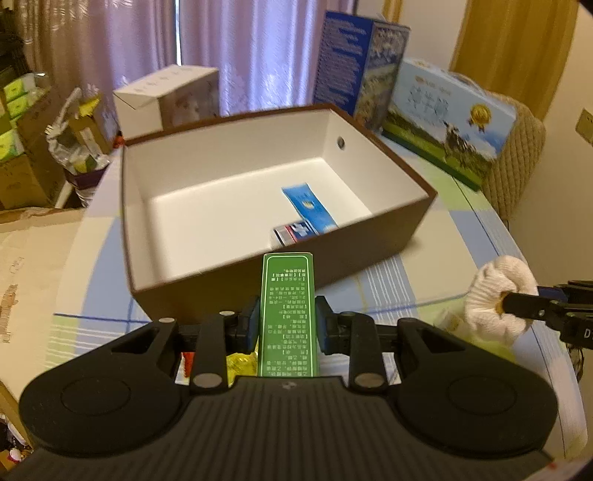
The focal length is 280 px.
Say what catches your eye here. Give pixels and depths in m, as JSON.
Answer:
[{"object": "sheer purple curtains", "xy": [237, 56], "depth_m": 1.140}]

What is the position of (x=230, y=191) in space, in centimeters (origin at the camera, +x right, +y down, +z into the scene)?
(-9.6, -6.9, 43.1)

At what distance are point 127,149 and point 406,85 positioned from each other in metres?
0.551

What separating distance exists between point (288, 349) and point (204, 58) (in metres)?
1.455

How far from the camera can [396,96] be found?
0.532 m

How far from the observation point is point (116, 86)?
110.8 cm

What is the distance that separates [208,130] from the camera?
1.202 ft

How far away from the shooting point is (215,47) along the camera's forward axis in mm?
1091

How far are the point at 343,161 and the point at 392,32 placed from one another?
28.3 cm

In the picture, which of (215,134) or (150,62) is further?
(150,62)

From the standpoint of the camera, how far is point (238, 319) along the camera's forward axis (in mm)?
106

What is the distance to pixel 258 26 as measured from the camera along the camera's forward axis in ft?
3.407

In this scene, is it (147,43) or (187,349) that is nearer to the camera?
(187,349)

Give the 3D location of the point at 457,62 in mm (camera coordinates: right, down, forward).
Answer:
(415, -429, 492)

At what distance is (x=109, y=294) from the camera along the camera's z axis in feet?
0.963

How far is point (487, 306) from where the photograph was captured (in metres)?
0.179

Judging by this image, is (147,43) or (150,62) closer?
(147,43)

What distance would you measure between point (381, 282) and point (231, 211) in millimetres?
239
